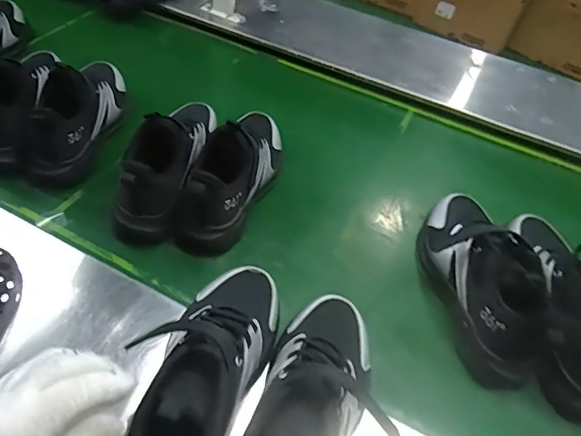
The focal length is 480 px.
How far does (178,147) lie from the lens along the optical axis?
0.554 meters

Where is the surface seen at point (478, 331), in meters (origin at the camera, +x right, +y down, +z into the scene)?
(0.200, 0.120, 0.537)

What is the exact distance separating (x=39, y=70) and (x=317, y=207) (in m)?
0.450

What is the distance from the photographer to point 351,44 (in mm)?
971

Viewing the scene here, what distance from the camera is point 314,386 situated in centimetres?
38.3

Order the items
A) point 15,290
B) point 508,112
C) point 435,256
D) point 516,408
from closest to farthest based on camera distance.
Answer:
1. point 15,290
2. point 516,408
3. point 435,256
4. point 508,112

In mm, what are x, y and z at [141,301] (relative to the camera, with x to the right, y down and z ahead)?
(-162, 90, 507)

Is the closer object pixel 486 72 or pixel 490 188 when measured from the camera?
pixel 490 188

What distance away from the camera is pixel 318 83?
858 millimetres

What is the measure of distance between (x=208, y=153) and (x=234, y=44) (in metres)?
0.417

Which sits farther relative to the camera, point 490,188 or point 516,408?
point 490,188

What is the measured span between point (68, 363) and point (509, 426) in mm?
461

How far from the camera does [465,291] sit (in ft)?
1.832

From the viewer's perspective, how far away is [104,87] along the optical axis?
66.9 centimetres

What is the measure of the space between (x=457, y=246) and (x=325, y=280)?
0.522 ft

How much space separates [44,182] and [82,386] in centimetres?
40.3

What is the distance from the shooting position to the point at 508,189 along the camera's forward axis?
0.779 metres

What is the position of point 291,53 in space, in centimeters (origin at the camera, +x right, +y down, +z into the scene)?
(0.0, -31.3, 89.8)

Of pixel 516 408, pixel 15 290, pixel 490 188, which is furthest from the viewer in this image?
pixel 490 188

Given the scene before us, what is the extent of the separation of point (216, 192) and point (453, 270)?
29.3cm

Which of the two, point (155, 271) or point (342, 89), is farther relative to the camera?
point (342, 89)

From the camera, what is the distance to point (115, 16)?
910 mm

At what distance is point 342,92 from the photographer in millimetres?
848
